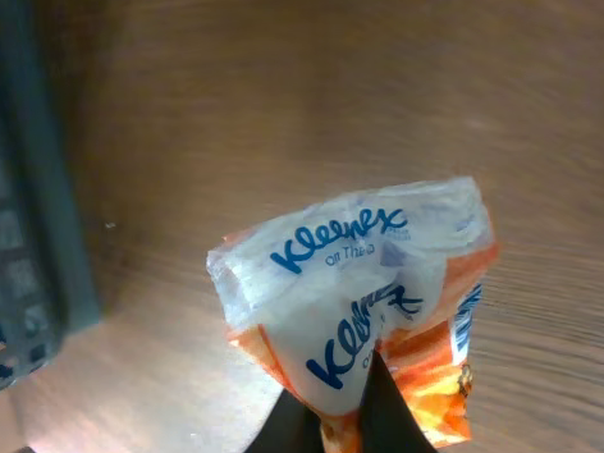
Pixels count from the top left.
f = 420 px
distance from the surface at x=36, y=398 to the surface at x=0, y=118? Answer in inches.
18.0
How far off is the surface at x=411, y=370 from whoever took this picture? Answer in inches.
3.6
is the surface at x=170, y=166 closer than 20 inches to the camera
Yep
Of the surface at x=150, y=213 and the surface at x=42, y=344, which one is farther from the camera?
surface at x=42, y=344
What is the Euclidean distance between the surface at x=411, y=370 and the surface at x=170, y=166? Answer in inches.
8.3
